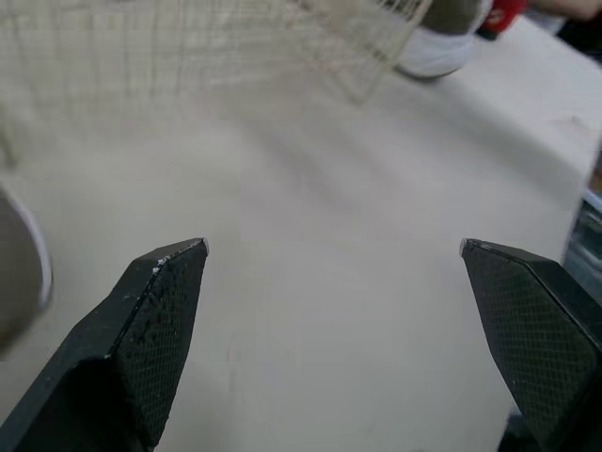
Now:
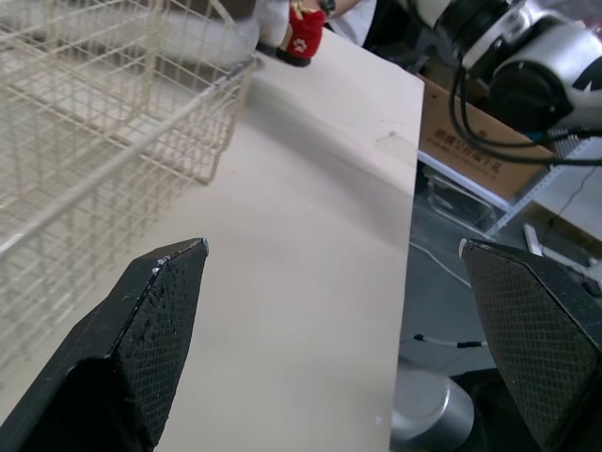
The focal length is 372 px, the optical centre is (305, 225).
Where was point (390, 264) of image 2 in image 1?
[548, 224]
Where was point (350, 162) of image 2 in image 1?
[523, 130]
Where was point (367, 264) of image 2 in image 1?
[524, 215]
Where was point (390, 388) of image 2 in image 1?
hidden
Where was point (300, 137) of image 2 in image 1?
[477, 96]
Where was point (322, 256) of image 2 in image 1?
[481, 193]
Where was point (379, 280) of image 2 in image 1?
[534, 232]
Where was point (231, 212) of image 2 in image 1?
[407, 132]
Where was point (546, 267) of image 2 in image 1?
on the gripper
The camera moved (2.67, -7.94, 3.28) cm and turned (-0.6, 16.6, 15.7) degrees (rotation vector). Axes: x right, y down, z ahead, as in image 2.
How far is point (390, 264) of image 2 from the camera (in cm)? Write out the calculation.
Match in image 1: (548, 224)
Lens distortion: small
Corrected for the turn = (548, 224) rotated by (0.6, -16.6, -15.7) degrees = (409, 176)
Parallax in y = 176 - 264 = -88 px
Pixels from centre = 176 - 225 = -49 px
Depth = (focal length * move down - pixels from centre * move ahead) / parallax = (372 * (-7.94) - (-49) * 3.28) / (-88) = (-2953.68 - (-160.72)) / (-88) = -2792.96 / (-88) = 31.7 cm
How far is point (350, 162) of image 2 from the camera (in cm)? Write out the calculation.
Match in image 1: (523, 130)
Lens distortion: small
Corrected for the turn = (523, 130) rotated by (0.6, -16.6, -15.7) degrees = (368, 100)
Parallax in y = 100 - 162 = -62 px
Pixels from centre = 100 - 225 = -125 px
Depth = (focal length * move down - pixels from centre * move ahead) / parallax = (372 * (-7.94) - (-125) * 3.28) / (-62) = (-2953.68 - (-410)) / (-62) = -2543.68 / (-62) = 41.0 cm
